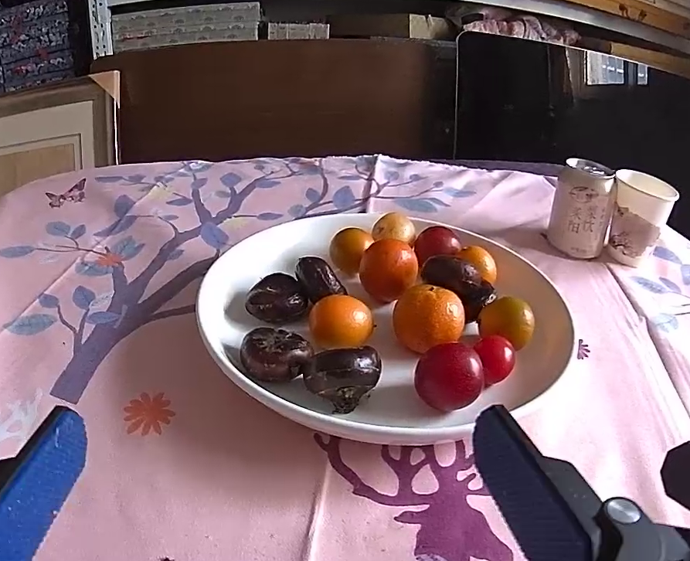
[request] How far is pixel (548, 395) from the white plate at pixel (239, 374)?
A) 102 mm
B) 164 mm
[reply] B
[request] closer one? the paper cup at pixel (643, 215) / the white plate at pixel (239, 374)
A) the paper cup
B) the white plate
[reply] B
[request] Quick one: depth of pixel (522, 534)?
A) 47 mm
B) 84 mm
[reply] B
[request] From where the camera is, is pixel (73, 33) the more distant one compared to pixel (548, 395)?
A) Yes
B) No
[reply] A
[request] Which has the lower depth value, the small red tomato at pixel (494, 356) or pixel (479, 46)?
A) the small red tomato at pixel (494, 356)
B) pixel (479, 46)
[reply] A
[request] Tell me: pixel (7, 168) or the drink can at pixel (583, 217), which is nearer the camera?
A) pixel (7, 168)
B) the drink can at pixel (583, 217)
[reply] B
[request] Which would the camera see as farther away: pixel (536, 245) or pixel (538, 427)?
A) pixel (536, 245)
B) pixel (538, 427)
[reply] A
